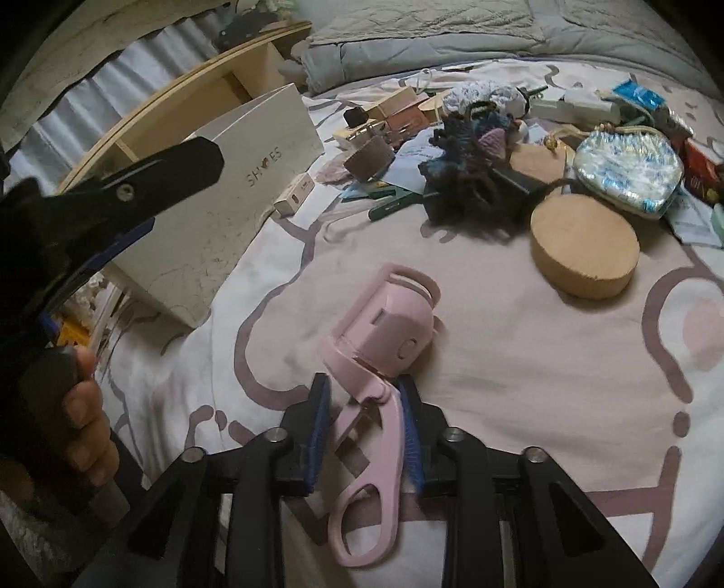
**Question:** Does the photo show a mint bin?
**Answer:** no

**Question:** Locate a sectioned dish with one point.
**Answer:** I don't see a sectioned dish.

**Question:** Find a pink eyelash curler. Give the pixel, then the depth in millimetres.
**Answer:** (377, 361), 105 mm

**Question:** How far from the surface at (421, 451) is the bedspread at (521, 361)? No need to be exact.
**Answer:** ~62 mm

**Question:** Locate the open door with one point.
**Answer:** I can't spot any open door.

